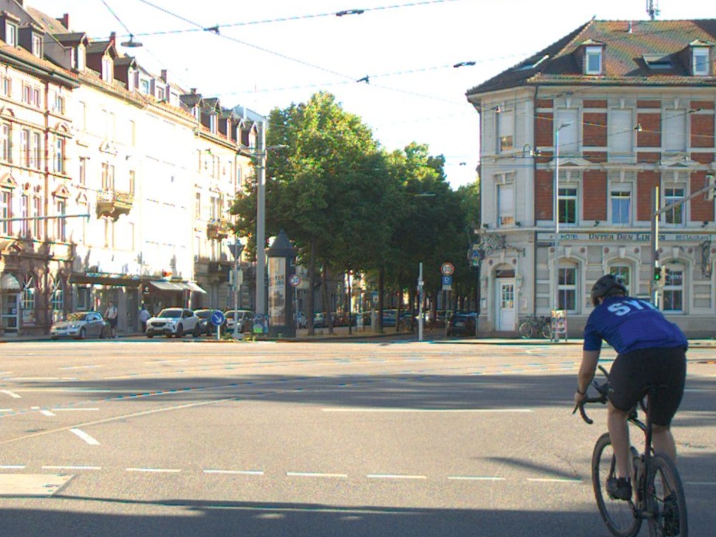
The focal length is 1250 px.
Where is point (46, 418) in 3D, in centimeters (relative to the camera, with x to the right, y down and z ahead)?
(-372, 171, 1475)

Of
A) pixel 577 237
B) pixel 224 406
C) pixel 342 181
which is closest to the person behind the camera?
pixel 224 406

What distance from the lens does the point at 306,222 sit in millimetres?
67572

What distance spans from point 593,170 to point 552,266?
471cm

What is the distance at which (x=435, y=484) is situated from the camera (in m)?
10.4

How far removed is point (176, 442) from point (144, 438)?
41 centimetres

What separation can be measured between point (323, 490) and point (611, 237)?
5052cm

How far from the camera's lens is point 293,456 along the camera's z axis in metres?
11.9

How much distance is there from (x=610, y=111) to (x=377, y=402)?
43526mm

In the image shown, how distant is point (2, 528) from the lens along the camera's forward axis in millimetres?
7743

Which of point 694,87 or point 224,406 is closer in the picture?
point 224,406

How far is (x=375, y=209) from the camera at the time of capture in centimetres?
6951

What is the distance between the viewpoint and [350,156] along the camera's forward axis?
69053mm

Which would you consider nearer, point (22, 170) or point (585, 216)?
point (585, 216)

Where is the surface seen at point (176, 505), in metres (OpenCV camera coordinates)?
(-1.31, 1.63, 8.90)

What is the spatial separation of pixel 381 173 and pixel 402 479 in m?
59.8

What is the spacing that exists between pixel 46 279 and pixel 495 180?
2785 centimetres

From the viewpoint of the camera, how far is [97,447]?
1196cm

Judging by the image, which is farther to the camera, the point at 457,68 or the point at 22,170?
the point at 22,170

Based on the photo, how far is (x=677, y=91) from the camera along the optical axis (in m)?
59.5

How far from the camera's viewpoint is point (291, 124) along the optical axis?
68.7m

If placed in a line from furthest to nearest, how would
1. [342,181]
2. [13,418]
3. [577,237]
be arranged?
1. [342,181]
2. [577,237]
3. [13,418]

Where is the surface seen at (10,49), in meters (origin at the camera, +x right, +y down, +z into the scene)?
(-18.97, -11.44, 67.51)
